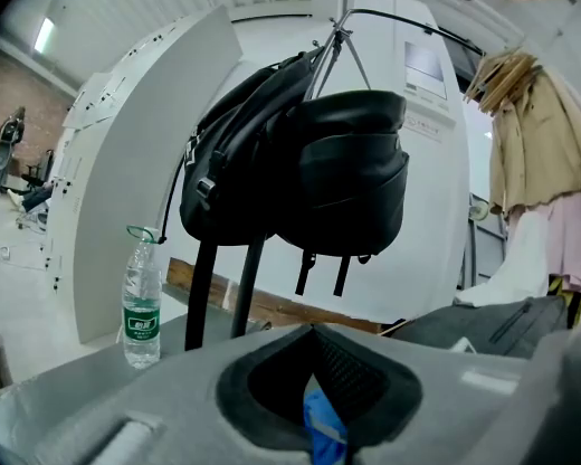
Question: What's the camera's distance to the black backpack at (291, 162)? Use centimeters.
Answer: approximately 24.5 cm

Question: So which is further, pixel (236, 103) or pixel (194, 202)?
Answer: pixel (236, 103)

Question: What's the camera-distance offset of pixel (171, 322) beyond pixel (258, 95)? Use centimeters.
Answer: approximately 32.0 cm

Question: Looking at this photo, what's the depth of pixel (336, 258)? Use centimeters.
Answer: approximately 67.7 cm

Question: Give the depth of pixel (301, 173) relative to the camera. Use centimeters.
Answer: approximately 23.3 cm

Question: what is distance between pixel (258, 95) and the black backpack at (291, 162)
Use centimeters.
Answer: approximately 10.1 cm

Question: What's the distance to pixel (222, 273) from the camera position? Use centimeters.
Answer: approximately 74.5 cm

